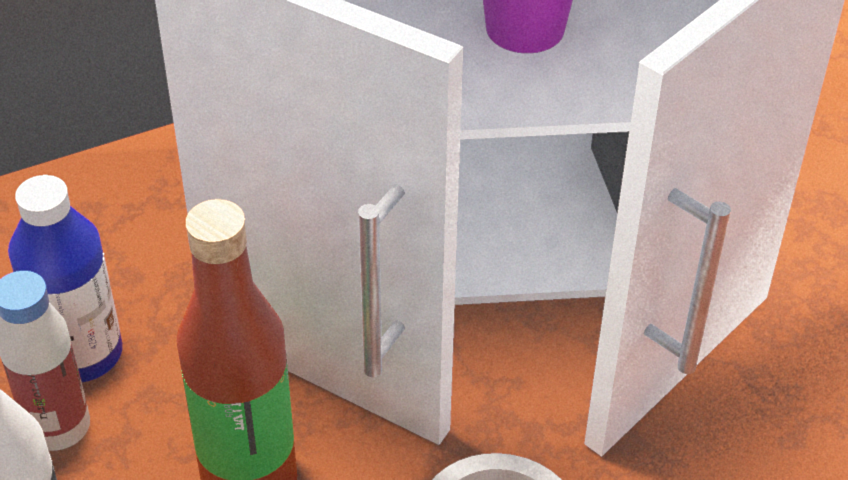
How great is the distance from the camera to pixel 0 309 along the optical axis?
871mm

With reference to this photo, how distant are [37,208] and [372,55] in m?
0.258

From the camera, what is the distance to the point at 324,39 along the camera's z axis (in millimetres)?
767

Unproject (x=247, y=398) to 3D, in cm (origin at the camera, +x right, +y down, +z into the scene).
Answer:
(-9.8, 8.8, 83.9)

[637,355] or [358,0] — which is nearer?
[637,355]

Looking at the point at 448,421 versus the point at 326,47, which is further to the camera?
the point at 448,421

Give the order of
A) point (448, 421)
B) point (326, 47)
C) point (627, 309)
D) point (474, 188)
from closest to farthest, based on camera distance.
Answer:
point (326, 47) < point (627, 309) < point (448, 421) < point (474, 188)

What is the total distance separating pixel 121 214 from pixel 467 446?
0.322 meters

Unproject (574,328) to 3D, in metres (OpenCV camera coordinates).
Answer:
(0.103, 0.060, 1.029)

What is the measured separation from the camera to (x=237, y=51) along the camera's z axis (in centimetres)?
81.0

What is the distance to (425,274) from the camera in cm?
85.0

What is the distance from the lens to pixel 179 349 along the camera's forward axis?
83.4 centimetres

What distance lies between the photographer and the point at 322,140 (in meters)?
0.821

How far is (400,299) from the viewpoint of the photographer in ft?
2.881

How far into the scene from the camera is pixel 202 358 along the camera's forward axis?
32.29 inches

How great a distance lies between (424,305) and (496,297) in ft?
0.588

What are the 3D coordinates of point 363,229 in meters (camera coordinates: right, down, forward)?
(-0.032, -0.006, 0.792)

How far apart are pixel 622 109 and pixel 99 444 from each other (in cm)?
39.3

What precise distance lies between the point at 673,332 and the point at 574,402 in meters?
0.091

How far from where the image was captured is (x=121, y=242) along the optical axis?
42.57 inches

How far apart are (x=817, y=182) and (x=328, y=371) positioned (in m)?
0.410

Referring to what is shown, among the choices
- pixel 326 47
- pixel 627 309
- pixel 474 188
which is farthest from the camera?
pixel 474 188
